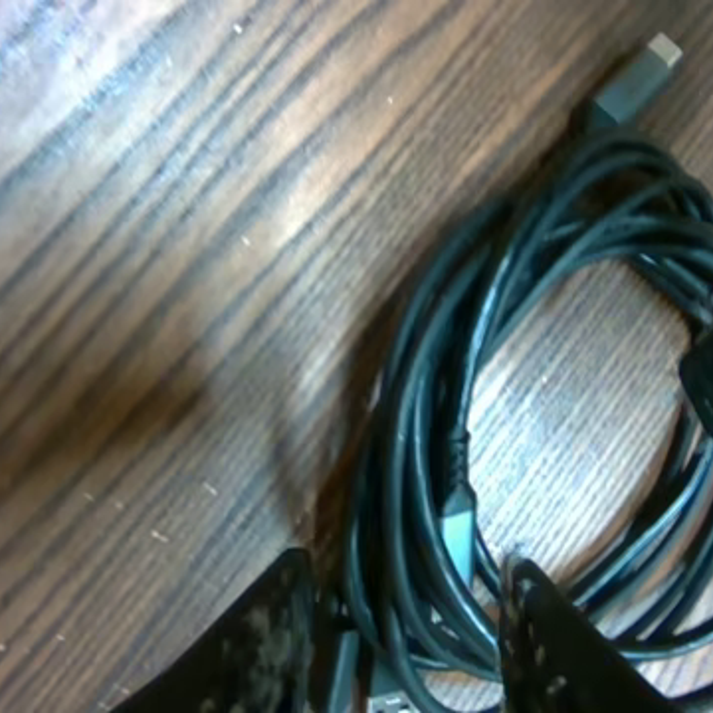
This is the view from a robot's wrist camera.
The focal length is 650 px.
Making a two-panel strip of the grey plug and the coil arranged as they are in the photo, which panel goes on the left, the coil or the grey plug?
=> the coil
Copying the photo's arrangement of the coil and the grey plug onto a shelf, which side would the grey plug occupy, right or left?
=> right
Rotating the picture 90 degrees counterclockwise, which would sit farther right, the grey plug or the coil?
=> the coil
